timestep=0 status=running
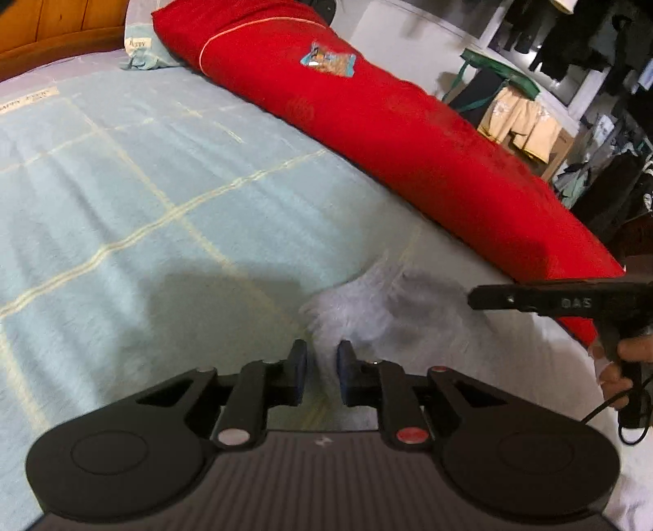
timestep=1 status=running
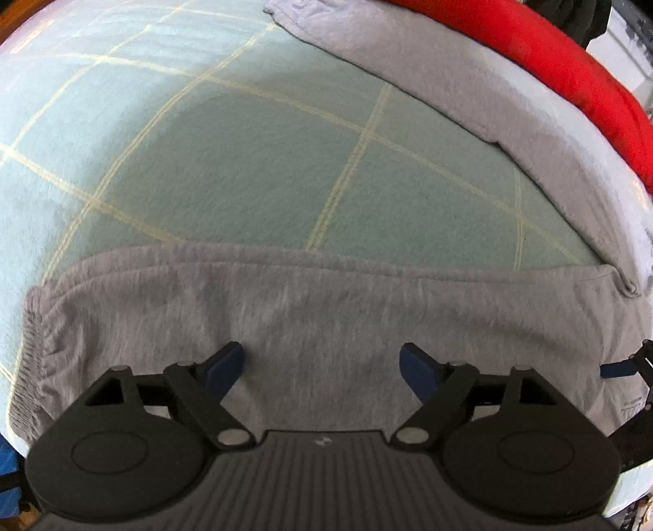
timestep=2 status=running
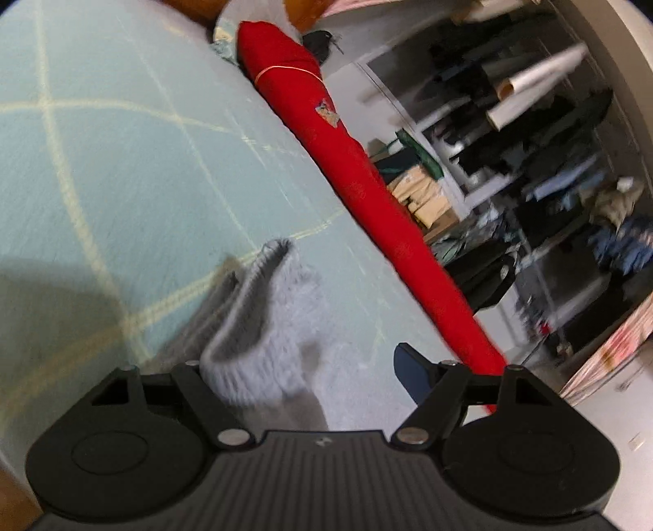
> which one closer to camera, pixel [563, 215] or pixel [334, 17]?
pixel [334, 17]
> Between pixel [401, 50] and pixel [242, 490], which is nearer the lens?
pixel [242, 490]
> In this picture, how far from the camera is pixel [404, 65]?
218.5 centimeters
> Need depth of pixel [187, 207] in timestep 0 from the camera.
20.3 centimeters
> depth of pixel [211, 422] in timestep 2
6.5 centimeters
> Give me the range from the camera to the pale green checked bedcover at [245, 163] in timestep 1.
20.1 centimeters
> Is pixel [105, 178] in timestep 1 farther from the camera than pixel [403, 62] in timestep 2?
no
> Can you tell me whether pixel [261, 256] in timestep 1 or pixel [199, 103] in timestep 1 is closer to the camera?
pixel [261, 256] in timestep 1
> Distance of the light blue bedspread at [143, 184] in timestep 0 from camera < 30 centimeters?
yes
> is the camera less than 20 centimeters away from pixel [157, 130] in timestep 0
no
